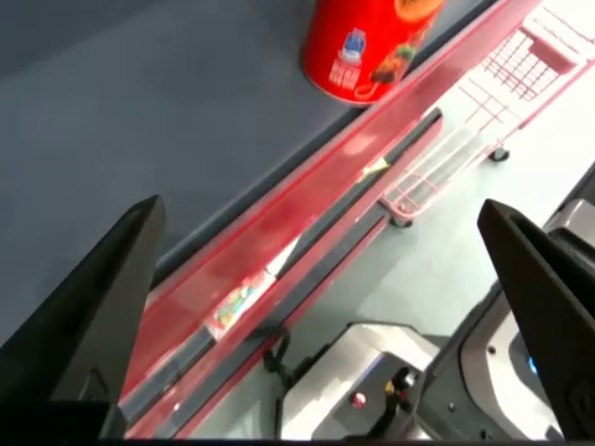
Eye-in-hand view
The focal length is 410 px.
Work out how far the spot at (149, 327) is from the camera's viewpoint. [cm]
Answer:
19 centimetres
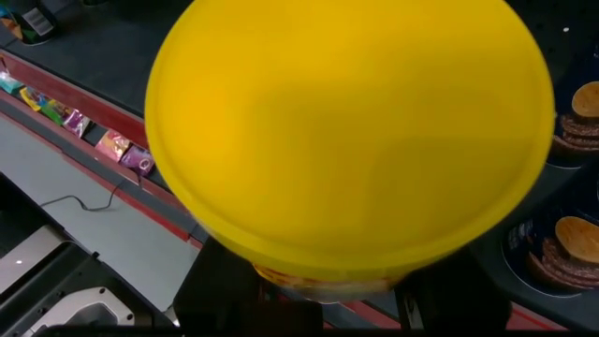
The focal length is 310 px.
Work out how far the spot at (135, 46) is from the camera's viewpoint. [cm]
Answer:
48 centimetres
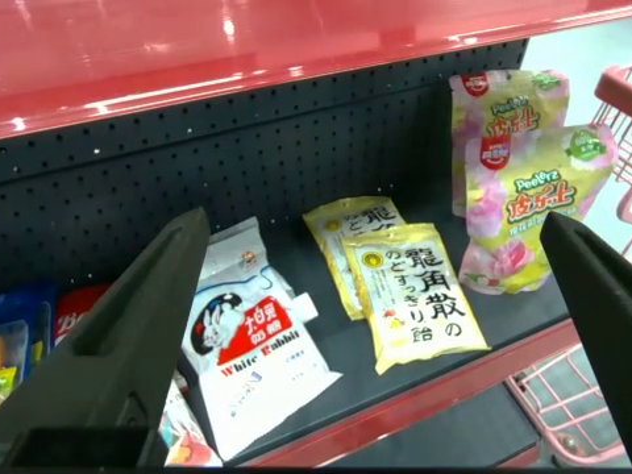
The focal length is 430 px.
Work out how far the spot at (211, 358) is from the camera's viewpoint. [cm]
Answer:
45 centimetres
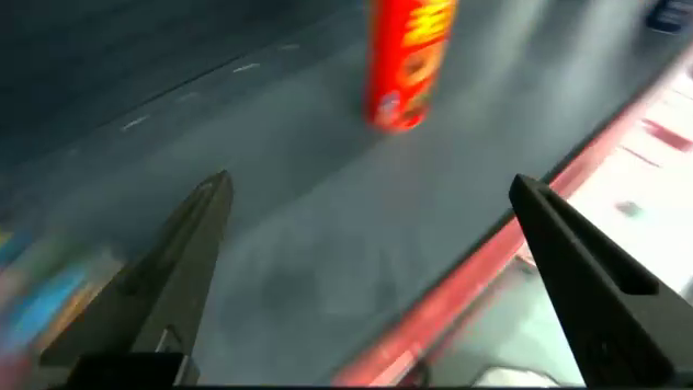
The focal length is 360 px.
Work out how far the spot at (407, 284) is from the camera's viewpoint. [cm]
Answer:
29 centimetres
